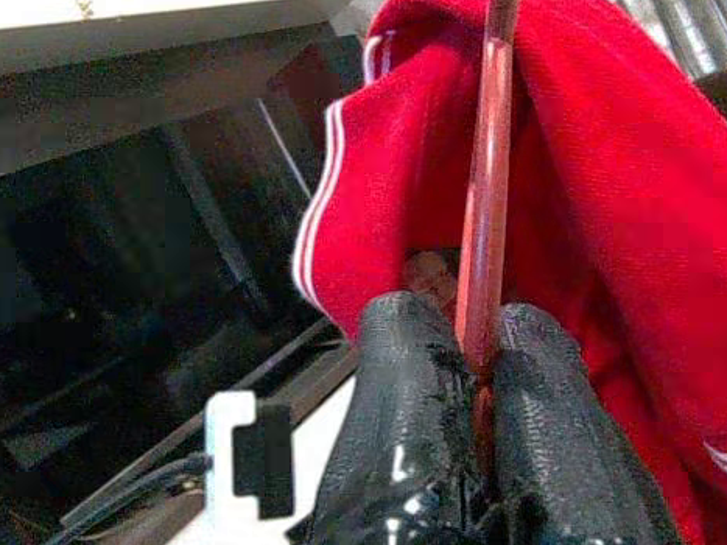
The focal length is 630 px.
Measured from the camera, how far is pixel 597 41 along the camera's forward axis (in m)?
0.167

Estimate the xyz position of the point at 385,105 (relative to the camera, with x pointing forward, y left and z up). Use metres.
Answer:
(0.197, -0.007, 0.052)

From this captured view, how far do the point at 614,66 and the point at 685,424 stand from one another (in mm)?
107

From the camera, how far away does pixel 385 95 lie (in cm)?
19.6

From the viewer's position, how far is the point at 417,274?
0.187 meters

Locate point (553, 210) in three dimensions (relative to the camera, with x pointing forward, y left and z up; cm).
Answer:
(18.8, -5.8, 1.9)

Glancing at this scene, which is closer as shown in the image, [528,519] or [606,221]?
[528,519]

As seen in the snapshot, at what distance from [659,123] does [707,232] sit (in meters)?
0.032

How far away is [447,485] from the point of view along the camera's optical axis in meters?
0.059

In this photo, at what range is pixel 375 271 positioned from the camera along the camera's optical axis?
188mm

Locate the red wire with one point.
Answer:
(492, 165)

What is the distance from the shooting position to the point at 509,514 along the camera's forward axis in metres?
0.061

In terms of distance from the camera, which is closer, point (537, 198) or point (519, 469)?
point (519, 469)

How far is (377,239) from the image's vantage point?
0.189 metres

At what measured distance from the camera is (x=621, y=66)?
0.166 meters

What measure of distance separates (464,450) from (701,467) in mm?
192

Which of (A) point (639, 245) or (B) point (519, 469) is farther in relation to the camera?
(A) point (639, 245)

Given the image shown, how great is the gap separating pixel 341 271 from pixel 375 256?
0.047 feet
